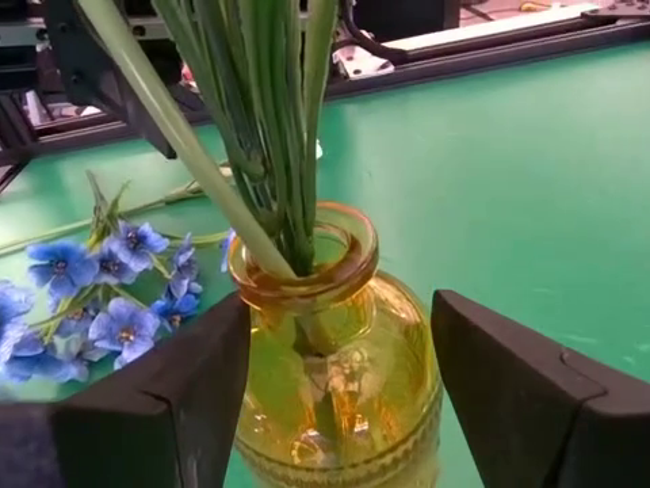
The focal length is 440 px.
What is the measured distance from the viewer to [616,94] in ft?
1.328

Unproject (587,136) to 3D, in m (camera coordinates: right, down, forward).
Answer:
(0.205, -0.084, 0.356)

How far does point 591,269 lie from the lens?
0.810ft

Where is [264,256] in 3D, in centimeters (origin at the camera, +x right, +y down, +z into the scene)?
(-1.2, 0.3, 8.8)

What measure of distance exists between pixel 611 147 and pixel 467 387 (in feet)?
1.068

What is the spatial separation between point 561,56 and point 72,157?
1.852 feet

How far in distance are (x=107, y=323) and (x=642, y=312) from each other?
26.5 centimetres

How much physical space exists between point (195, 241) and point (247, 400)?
0.741 ft

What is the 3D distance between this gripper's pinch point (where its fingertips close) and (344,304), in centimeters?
1.5

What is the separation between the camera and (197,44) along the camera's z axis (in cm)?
7.0

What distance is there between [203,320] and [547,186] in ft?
0.957

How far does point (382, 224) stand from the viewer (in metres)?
0.305

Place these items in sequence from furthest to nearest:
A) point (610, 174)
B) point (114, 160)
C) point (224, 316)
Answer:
point (114, 160)
point (610, 174)
point (224, 316)

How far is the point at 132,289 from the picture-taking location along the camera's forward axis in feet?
0.912

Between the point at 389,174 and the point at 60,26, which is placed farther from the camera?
the point at 389,174

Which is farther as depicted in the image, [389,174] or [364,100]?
[364,100]

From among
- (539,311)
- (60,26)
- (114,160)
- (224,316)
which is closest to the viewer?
(224,316)

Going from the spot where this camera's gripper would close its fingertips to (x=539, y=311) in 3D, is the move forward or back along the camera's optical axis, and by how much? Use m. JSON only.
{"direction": "forward", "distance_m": 0.120}

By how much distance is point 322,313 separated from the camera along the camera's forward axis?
0.095 m

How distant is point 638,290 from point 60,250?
304 millimetres

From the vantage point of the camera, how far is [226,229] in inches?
12.72

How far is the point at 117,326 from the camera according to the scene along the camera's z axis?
0.715 ft

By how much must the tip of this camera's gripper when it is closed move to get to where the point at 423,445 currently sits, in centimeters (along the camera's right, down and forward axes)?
(2.3, 3.3, 0.3)

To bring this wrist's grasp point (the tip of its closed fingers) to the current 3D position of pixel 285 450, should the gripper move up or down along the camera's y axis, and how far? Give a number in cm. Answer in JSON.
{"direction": "down", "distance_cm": 3.1}

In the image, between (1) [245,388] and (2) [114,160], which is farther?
(2) [114,160]

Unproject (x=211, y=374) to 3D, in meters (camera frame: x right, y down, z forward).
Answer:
(-0.019, 0.022, 0.072)

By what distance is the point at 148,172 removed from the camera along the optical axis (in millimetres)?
419
